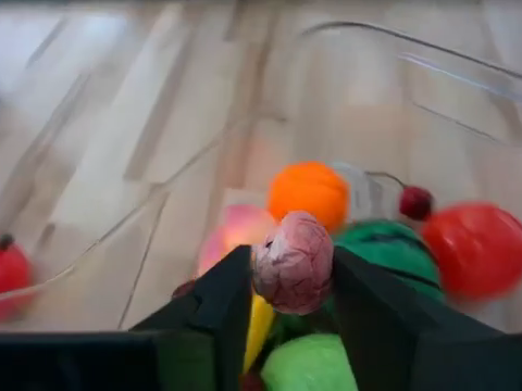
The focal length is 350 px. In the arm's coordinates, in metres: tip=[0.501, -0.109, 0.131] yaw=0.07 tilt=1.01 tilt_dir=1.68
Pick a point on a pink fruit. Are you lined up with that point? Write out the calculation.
Pink fruit: at (293, 260)
Spot straight below the gripper: (290, 260)
Offset right in the image ~ 0.000 m
Offset up in the image ~ -0.009 m
Image right, in the arm's axes = (cos(yaw), sin(yaw)) = (cos(0.07), sin(0.07)) = (0.998, 0.070)
Image up, in the arm's axes = (-sin(yaw), cos(yaw)) = (-0.070, 0.998)
Move = offset right * image right + offset up * image up = 0.000 * (0.998, 0.070) + (-0.009) * (-0.070, 0.998) = (0.001, -0.009) m
Goal = tip + move = (0.501, -0.109) + (0.001, -0.009) = (0.502, -0.118) m
Length of the move = sqrt(0.001**2 + (-0.009)**2) = 0.009 m
Lined up (within 0.02 m)? 0.009 < 0.02, so yes
